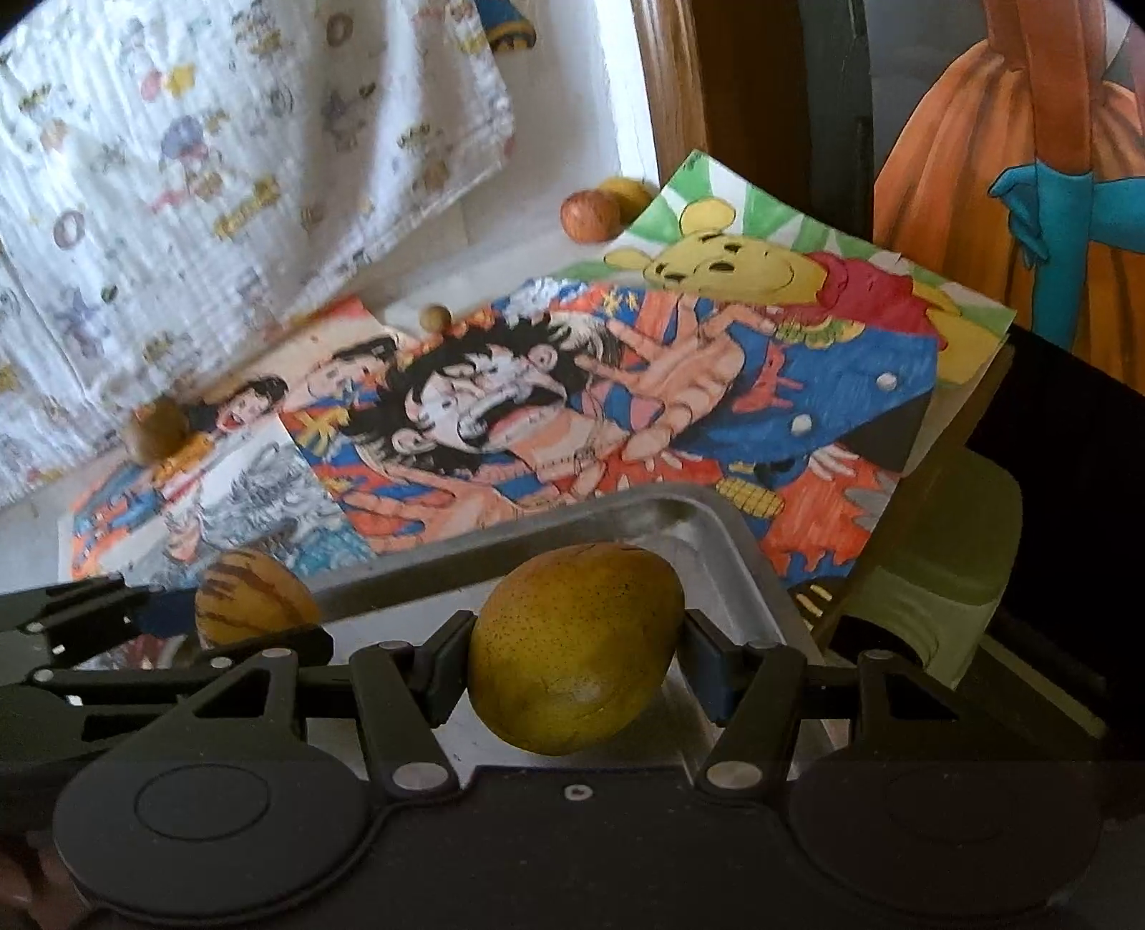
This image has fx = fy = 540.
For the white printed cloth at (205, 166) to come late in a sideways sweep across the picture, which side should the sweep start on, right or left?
right

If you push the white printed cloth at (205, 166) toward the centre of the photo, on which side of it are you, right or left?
left

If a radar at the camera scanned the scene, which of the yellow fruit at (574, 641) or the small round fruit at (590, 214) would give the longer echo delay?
the small round fruit

